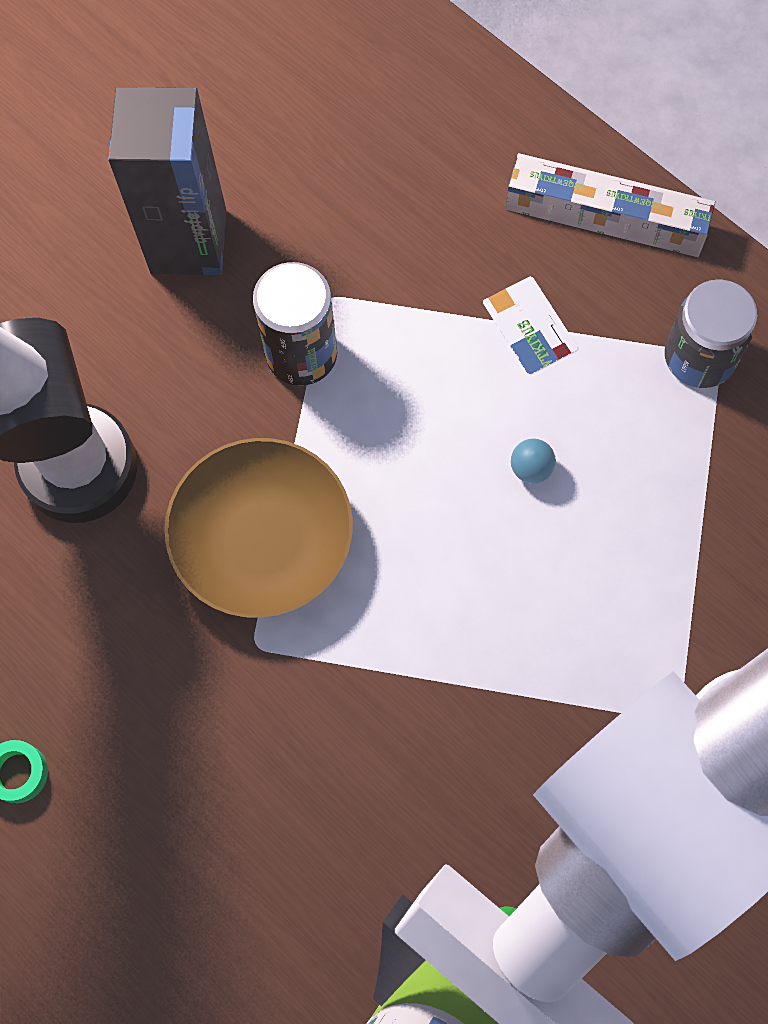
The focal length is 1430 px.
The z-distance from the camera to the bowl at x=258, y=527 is 1.27 m.
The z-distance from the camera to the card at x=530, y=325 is 1.33 m.
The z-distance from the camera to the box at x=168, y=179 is 1.19 m.
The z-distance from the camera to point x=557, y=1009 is 0.77 m.
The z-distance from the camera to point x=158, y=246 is 1.30 m.
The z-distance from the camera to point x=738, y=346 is 1.23 m.
